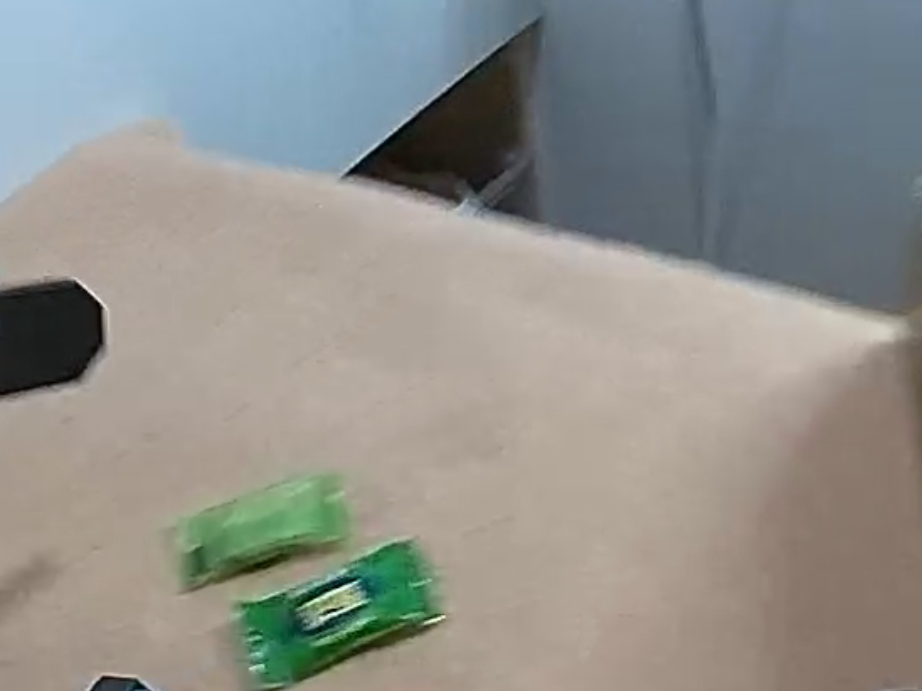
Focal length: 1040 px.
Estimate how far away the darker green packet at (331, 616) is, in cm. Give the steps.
True span ≈ 5.0 cm
Edge pixels: (242, 654), (433, 574)
Span in the image = √((433 - 242)² + (654 - 574)²) = 207 px
Distance = focal length × true span / span in the image = 1040 × 5.0 / 207 = 25.1 cm
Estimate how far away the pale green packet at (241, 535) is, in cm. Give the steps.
True span ≈ 4.8 cm
Edge pixels: (178, 555), (347, 502)
Span in the image = √((347 - 178)² + (555 - 502)²) = 177 px
Distance = focal length × true span / span in the image = 1040 × 4.8 / 177 = 28.2 cm
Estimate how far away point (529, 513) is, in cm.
26.1
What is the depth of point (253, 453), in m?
0.286
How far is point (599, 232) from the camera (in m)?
0.872
